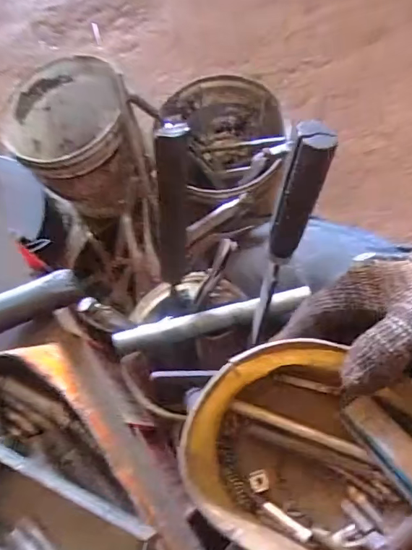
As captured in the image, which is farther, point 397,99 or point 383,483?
point 397,99

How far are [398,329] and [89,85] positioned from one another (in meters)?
0.645

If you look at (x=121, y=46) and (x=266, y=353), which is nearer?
(x=266, y=353)

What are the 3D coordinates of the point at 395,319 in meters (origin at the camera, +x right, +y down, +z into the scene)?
(0.116, 0.027, 0.269)

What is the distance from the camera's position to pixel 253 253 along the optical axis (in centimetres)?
56.9

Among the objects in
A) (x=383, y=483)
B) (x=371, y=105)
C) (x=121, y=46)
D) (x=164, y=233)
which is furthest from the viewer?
(x=121, y=46)

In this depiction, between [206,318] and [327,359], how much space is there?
20.5 centimetres

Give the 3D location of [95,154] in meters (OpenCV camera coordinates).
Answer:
(-0.152, -0.167, 0.649)

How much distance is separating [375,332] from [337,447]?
0.093 m

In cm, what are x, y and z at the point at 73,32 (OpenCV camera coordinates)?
(-25.8, -47.3, 92.9)

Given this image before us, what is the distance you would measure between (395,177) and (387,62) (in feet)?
0.841

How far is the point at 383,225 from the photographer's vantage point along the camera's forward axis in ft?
2.460

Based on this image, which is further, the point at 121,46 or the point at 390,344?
the point at 121,46

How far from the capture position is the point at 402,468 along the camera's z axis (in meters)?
0.277

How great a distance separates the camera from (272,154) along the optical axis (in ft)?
2.027

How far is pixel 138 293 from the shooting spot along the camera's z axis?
2.253 ft

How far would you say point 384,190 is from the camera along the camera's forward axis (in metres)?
0.764

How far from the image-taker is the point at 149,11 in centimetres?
94.4

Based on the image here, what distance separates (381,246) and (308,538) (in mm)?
320

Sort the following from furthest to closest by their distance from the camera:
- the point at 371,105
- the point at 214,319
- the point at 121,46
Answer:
the point at 121,46 → the point at 371,105 → the point at 214,319

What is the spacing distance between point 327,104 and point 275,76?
0.111 meters

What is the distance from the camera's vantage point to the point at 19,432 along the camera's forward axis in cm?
33.0

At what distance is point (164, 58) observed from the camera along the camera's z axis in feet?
2.895
